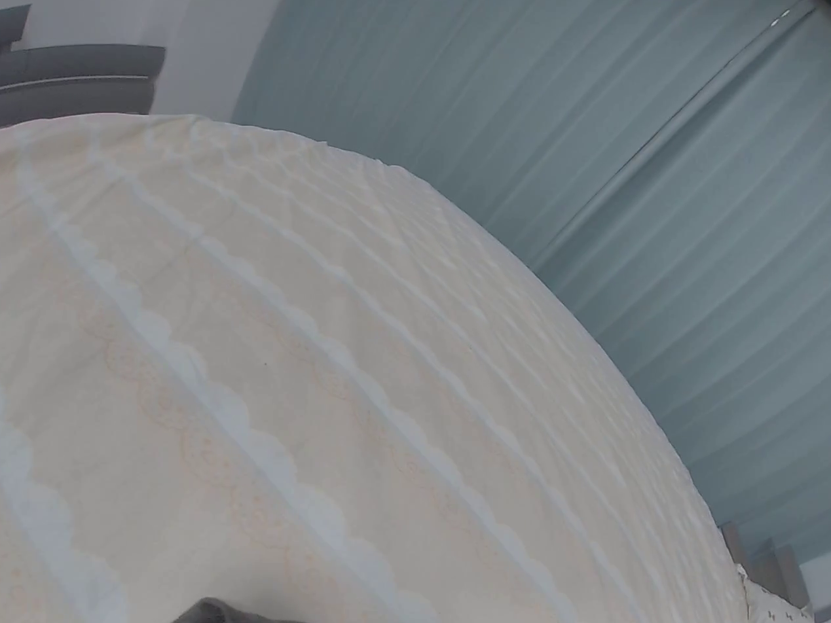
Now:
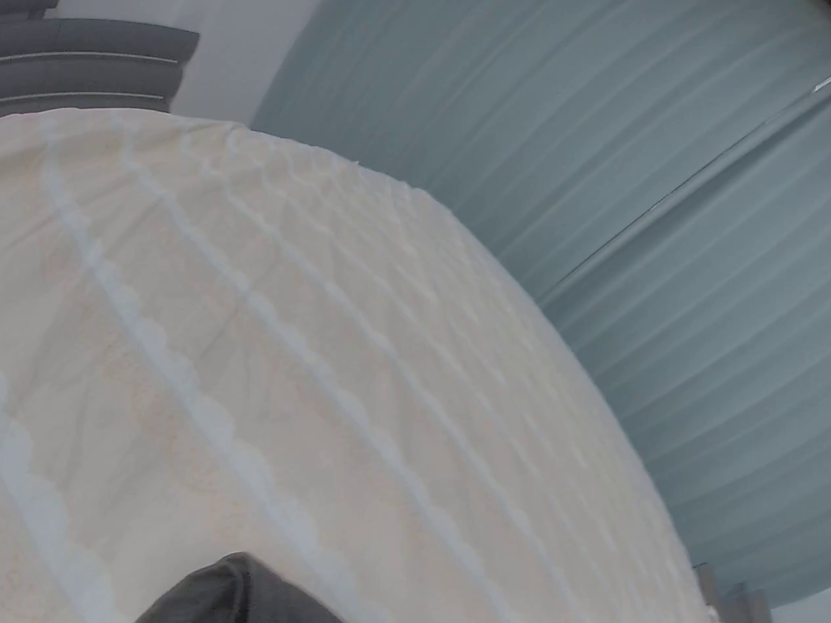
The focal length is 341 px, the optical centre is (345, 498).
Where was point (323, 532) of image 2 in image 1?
[262, 418]
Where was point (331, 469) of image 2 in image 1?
[274, 367]
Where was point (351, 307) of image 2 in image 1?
[309, 246]
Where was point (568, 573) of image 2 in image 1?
[574, 495]
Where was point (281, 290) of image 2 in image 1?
[235, 235]
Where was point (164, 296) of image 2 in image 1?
[120, 245]
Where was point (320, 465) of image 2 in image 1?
[262, 363]
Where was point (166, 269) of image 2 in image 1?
[124, 227]
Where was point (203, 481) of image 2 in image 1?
[139, 374]
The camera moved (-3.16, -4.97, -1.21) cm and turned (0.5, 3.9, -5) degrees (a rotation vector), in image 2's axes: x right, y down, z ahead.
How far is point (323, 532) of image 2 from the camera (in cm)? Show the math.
In image 1: (262, 418)
Lens distortion: small
Without the rotation = (262, 418) rotated by (-0.5, -3.9, 5) degrees = (245, 412)
Disparity in y = 412 - 532 = -120 px
Pixels from centre = 412 - 498 = -86 px
Depth = (focal length * move down - pixels from centre * move ahead) / disparity = (341 * (-4.97) - (-86) * (-1.21)) / (-120) = (-1694.77 - 104.06) / (-120) = -1798.83 / (-120) = 15.0 cm
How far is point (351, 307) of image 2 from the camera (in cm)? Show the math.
In image 1: (309, 246)
Lens distortion: too large to triangulate
Depth by eye: about 23.7 cm
